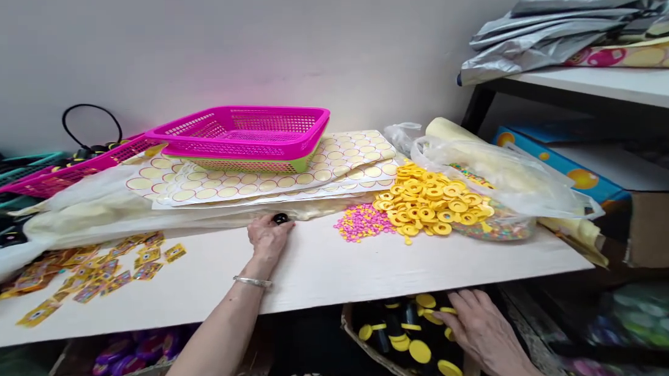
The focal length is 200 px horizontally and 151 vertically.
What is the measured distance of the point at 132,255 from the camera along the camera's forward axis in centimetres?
48.0

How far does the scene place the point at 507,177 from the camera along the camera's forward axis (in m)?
0.41

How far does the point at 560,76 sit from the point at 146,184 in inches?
33.50

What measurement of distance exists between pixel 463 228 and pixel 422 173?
0.544 feet

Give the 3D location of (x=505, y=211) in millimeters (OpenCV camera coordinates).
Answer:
(314, 56, 362)

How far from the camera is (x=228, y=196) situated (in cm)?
43.2

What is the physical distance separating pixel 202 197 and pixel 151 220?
165mm

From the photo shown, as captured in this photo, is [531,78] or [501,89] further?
[501,89]

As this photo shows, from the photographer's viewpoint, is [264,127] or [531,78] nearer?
[531,78]

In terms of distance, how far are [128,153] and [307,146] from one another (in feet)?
1.68

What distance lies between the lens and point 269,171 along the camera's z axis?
47.3cm

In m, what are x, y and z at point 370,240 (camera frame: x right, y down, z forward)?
(0.073, 0.139, 0.410)

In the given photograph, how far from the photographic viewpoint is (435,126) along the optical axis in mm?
596

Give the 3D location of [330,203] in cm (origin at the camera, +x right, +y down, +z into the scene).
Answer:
(-1.0, 4.6, 47.5)

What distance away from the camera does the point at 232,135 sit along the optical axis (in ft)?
1.90

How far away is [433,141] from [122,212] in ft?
2.58

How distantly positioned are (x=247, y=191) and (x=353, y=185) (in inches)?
9.42

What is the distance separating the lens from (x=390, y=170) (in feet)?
1.52

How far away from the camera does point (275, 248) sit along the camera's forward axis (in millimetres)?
375

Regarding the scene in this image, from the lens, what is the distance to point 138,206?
0.46m
